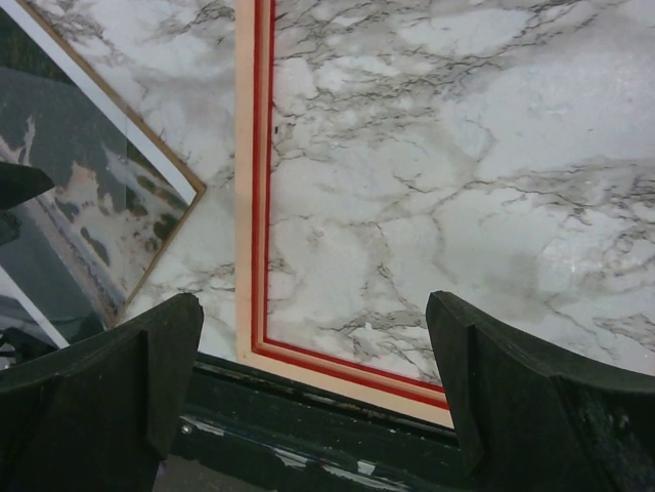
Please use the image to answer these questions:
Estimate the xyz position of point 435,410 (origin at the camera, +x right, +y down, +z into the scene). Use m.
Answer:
(0.083, 0.128, 0.317)

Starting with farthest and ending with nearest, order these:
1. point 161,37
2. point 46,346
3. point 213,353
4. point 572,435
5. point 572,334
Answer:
point 46,346 → point 213,353 → point 161,37 → point 572,334 → point 572,435

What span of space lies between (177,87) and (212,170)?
72mm

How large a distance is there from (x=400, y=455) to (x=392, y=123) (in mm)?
285

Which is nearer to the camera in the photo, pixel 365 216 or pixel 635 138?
pixel 635 138

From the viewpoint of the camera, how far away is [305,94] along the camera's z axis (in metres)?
0.294

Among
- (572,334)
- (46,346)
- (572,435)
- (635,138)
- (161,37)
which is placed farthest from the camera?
(46,346)

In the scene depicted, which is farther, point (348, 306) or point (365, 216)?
point (348, 306)

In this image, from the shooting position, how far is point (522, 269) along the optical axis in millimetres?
277

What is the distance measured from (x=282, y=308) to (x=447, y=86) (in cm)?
21.9

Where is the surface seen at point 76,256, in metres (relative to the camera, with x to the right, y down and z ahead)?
(-0.271, 0.009, 0.424)

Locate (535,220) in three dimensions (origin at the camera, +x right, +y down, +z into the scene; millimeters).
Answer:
(136, -18, 265)

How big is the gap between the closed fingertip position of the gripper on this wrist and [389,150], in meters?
0.169

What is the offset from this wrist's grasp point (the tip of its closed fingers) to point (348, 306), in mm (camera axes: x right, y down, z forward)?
(21, 29, 184)

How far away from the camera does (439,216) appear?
28.6 centimetres

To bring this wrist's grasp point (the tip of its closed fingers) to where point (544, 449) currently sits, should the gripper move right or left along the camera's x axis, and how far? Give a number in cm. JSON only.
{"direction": "right", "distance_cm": 4.4}

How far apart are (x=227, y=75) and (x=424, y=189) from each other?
17.5cm

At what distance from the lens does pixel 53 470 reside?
0.070 metres

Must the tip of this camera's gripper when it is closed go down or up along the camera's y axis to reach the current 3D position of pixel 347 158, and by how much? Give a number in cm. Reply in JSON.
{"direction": "up", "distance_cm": 8.6}

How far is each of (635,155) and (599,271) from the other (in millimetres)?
74

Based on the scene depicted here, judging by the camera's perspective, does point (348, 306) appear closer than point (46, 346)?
Yes

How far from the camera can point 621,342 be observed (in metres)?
0.268

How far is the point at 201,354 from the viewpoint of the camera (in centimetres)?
41.0

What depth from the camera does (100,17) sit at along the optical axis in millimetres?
336

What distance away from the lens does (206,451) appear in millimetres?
446

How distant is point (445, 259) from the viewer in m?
0.293

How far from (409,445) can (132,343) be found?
1.050ft
